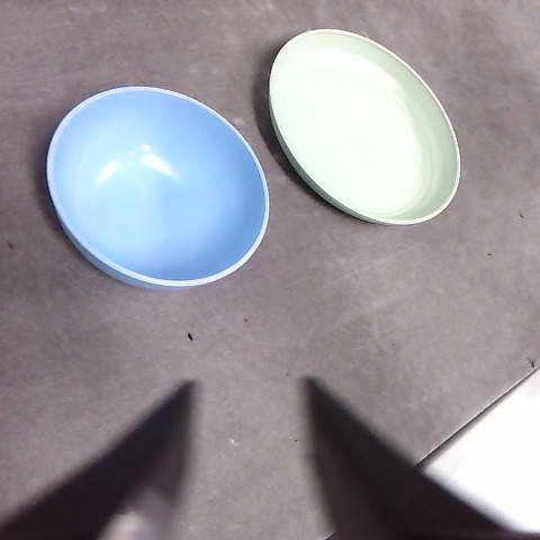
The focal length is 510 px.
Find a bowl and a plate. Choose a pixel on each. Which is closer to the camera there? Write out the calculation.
Bowl: at (159, 185), depth ≈ 35.7 cm
Plate: at (363, 124), depth ≈ 48.5 cm
Depths: 35.7 < 48.5
Answer: bowl
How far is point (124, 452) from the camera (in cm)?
8.7
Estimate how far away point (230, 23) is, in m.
0.465
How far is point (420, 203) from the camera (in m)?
0.466
